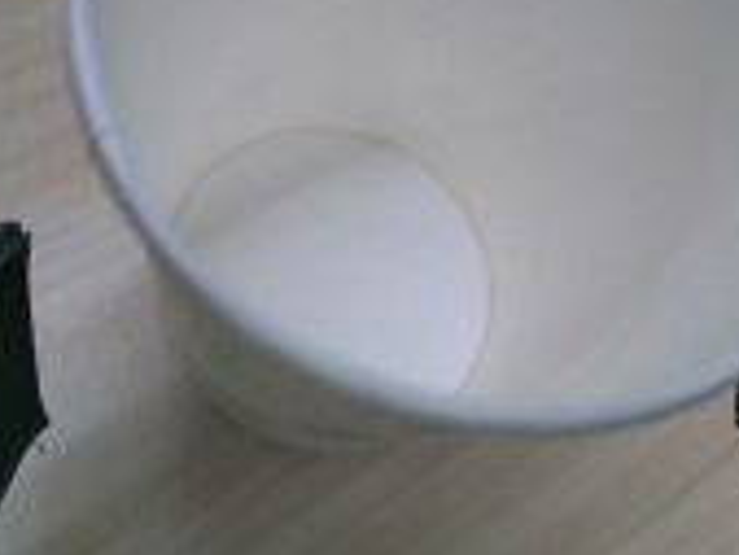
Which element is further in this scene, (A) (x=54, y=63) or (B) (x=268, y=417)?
(A) (x=54, y=63)

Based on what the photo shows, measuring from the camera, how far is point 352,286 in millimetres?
157

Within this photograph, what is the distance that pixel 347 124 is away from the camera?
16.2 centimetres

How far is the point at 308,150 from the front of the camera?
163mm

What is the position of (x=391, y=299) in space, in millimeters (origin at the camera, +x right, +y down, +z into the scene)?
(3, 3, 158)

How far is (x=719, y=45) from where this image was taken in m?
0.104

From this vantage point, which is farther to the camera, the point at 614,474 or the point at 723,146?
the point at 614,474

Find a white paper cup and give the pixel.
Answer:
(465, 63)

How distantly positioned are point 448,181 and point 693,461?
0.061 metres

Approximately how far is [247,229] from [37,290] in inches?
1.37

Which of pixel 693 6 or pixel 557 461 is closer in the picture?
pixel 693 6

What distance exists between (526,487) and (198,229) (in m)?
0.066

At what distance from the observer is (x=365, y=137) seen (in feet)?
0.541

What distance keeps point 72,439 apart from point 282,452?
3.1 cm

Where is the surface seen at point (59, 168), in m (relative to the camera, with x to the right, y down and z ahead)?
(-0.051, -0.018, 0.152)

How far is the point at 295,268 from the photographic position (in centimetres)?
15.6

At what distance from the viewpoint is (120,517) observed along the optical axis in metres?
0.138

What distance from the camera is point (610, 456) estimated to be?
159 mm
